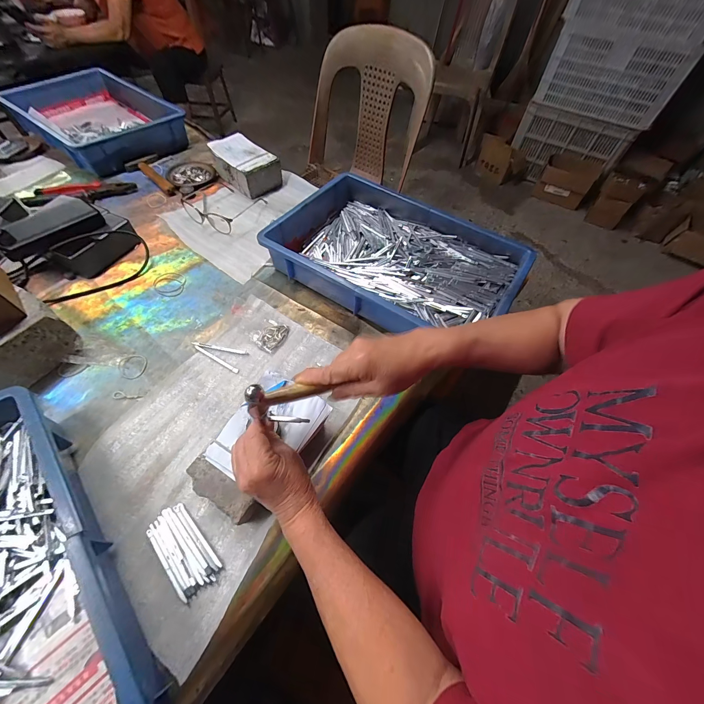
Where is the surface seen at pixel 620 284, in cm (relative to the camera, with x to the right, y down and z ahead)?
(112.7, -28.5, 126.0)

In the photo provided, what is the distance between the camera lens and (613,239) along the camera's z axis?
1342 millimetres

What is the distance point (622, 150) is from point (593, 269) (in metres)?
0.505

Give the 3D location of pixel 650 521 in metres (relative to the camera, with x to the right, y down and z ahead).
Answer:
(0.156, 0.088, 0.156)

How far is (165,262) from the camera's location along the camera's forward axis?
578 millimetres

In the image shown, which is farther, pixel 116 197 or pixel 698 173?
pixel 698 173

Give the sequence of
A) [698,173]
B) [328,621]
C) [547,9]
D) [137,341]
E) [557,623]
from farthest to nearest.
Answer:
[547,9] > [698,173] > [137,341] > [328,621] > [557,623]

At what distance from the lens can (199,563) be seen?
0.327 meters

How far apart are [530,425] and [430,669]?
208mm

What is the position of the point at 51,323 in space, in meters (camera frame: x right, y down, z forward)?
(-0.418, -0.040, 0.416)

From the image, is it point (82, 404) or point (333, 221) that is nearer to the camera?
point (82, 404)

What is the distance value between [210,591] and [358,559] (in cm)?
16.8

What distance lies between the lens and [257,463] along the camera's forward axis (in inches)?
11.46

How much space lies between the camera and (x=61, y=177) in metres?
0.683

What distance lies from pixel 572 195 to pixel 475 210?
429 millimetres

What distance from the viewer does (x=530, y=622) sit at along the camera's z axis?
0.174m

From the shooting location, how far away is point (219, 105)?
70.60 inches

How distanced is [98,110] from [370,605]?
4.248 feet

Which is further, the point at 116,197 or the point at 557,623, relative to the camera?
the point at 116,197

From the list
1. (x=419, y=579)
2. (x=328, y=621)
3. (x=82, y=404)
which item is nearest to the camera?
(x=328, y=621)

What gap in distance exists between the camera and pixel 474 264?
21.76 inches

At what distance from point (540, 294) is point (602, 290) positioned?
0.258 metres

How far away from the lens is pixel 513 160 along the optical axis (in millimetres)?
1556
